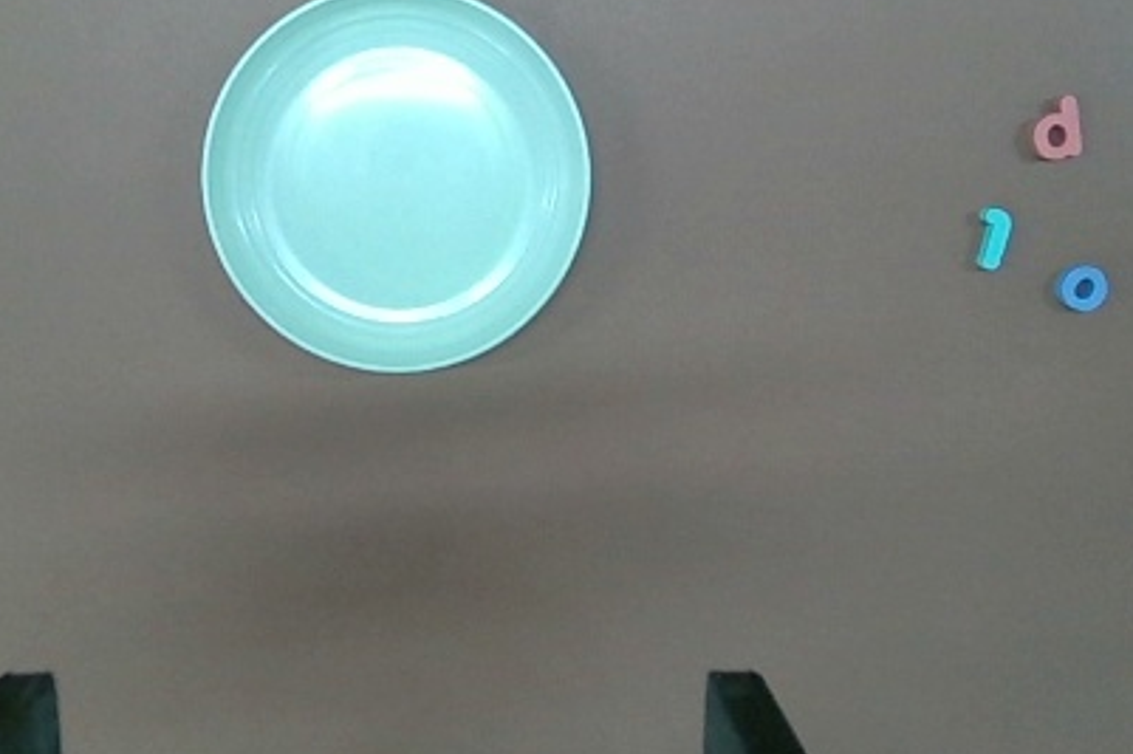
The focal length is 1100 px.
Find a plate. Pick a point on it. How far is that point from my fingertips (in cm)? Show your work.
Where the fingertips would meet: at (386, 697), depth ≈ 16.4 cm
Plate: at (394, 156), depth ≈ 57.5 cm
Forward = object depth − fingertip depth = 57.5 − 16.4 = 41.1 cm
Right of the fingertips ≈ -2.2 cm
Down from the fingertips ≈ -12.9 cm
Distance = √(forward² + right² + down²) = √(41.1² + (-2.2)² + (-12.9)²) = 43.1 cm
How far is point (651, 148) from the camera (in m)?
0.581
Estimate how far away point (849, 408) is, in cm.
60.0
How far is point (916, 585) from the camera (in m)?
0.613
